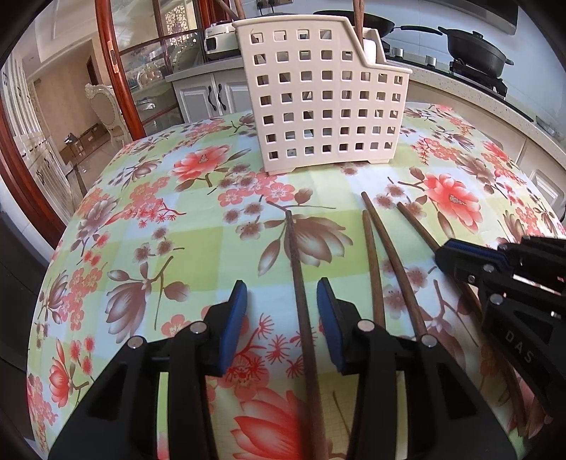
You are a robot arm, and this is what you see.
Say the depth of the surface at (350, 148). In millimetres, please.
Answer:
194 mm
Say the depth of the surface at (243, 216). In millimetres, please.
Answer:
179 mm
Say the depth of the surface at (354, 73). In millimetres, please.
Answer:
135 mm
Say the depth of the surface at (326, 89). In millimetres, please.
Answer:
147 mm
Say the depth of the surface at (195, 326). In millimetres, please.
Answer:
74 mm
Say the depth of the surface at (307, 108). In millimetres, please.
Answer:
159 mm
